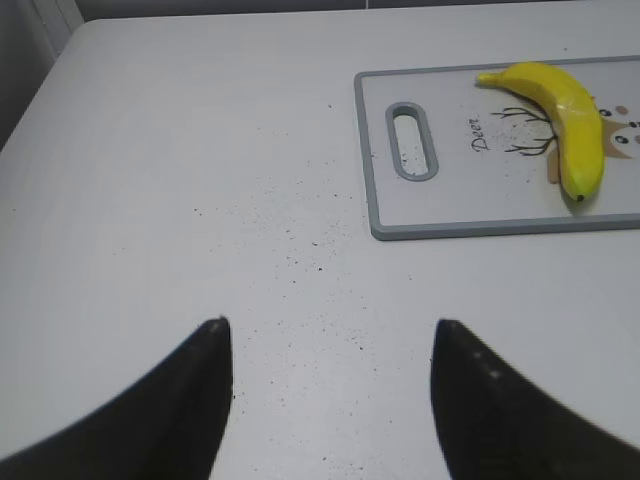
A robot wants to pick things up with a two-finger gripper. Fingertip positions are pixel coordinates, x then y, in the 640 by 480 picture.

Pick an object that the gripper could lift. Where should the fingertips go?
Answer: [[530, 133], [606, 120]]

